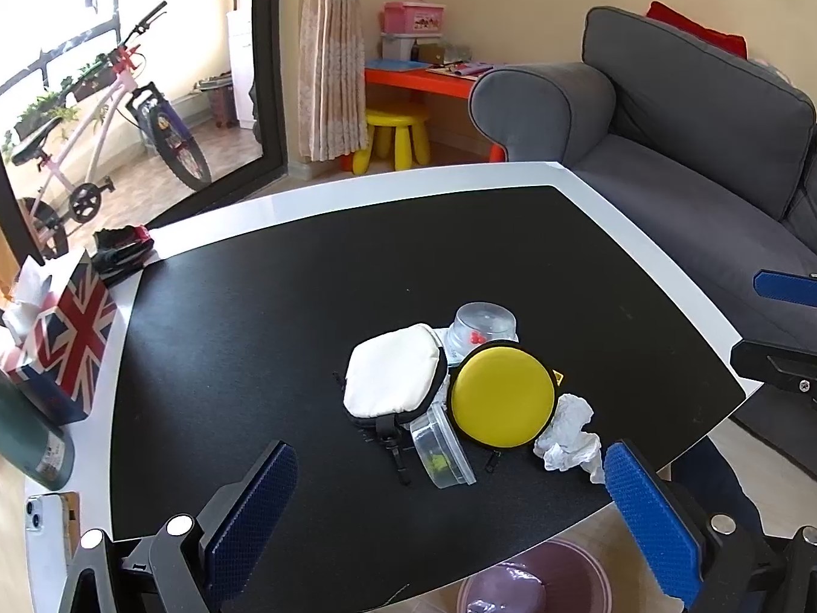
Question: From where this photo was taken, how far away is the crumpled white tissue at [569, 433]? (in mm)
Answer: Approx. 253 millimetres.

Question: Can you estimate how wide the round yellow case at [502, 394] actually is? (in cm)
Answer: Approx. 7.6 centimetres.

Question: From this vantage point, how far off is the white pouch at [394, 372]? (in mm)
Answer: Approx. 264 millimetres.

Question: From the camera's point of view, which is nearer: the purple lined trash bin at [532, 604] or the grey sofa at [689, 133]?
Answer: The purple lined trash bin.

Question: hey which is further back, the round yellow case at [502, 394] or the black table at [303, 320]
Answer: The black table.

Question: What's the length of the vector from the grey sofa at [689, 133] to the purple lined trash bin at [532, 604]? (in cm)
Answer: Approx. 125.0 centimetres.

